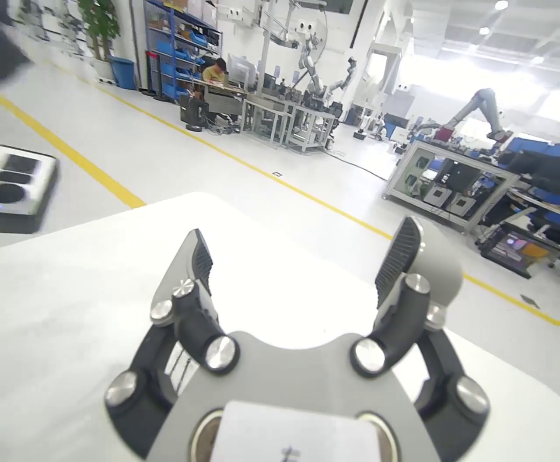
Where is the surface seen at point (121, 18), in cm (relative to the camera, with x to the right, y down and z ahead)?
(-326.2, -369.1, 359.7)

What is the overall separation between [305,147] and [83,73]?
4.765 meters

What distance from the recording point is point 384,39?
550.8 cm

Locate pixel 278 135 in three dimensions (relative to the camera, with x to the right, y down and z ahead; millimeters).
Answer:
(-383, -1672, 4040)

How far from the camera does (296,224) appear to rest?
1910mm

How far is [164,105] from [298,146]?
9.483 feet

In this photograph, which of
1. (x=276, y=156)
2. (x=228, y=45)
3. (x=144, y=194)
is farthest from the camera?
(x=228, y=45)

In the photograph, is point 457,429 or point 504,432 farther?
point 504,432

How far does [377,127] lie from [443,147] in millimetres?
4038

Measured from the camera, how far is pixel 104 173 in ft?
5.684

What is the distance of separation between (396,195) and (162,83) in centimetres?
509.4

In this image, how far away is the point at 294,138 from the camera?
399.8 cm

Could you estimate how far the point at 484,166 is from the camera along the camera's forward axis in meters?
2.492

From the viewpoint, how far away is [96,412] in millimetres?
211

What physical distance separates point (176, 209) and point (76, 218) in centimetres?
131.4

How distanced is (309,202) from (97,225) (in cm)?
206.0

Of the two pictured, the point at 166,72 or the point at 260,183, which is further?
the point at 166,72

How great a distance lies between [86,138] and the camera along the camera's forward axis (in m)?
2.127

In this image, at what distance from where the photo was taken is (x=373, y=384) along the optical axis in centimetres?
5.0

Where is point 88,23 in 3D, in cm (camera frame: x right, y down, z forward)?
(-381.1, -352.1, 349.7)

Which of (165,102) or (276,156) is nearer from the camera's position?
(276,156)

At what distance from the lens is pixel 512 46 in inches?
175.22

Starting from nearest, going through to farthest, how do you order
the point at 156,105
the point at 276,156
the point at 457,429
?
1. the point at 457,429
2. the point at 276,156
3. the point at 156,105
